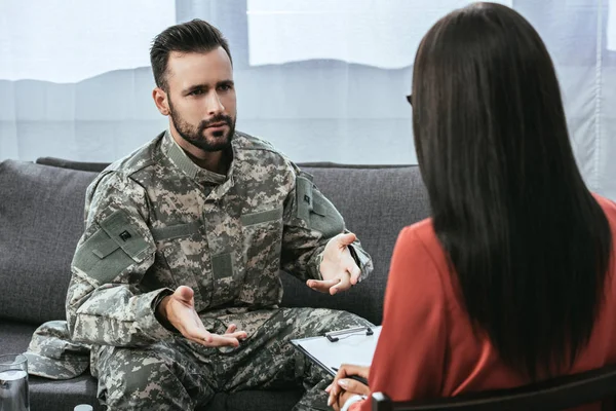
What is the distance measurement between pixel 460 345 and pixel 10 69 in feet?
8.18

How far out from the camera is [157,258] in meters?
2.22

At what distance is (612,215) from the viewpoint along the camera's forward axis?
48.6 inches

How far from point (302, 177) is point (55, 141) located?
1.19 m

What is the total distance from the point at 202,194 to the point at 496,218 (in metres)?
1.29

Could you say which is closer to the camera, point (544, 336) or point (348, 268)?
point (544, 336)

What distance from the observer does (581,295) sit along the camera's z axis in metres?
1.14

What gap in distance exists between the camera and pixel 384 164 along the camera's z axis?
2863 millimetres

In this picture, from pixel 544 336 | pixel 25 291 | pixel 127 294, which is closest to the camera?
pixel 544 336

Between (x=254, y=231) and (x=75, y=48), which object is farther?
(x=75, y=48)

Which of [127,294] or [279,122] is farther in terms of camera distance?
[279,122]

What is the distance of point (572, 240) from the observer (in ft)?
3.69

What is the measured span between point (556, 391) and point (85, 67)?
243 centimetres

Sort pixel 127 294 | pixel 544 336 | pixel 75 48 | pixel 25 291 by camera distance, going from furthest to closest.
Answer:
pixel 75 48 → pixel 25 291 → pixel 127 294 → pixel 544 336

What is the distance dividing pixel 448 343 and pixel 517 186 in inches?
8.6

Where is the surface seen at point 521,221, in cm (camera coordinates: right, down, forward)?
(26, 2, 110)

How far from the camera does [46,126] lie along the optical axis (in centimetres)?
321

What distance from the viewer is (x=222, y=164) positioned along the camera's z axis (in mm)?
2346

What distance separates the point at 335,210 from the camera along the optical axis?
2436 mm

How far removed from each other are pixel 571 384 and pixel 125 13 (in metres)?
2.37

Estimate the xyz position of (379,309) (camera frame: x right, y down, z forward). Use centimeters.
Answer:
(20, 29, 251)

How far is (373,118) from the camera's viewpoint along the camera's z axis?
3029 mm

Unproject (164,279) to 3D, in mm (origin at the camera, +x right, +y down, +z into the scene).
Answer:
(-360, 187, 2232)
